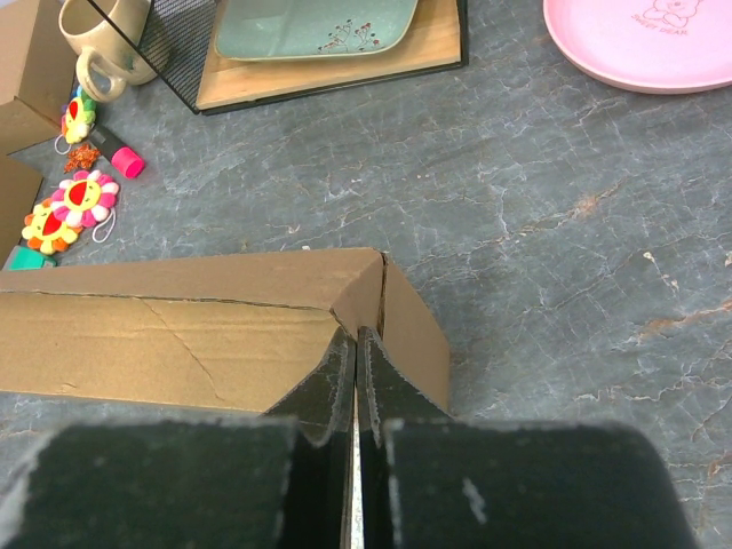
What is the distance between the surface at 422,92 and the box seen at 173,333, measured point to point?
12.9 in.
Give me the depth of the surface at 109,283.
8.0 in.
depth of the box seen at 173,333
7.6 in.
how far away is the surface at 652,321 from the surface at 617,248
2.2 in.
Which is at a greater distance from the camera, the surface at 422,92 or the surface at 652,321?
The surface at 422,92.
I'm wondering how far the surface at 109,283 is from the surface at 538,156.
12.5 in.
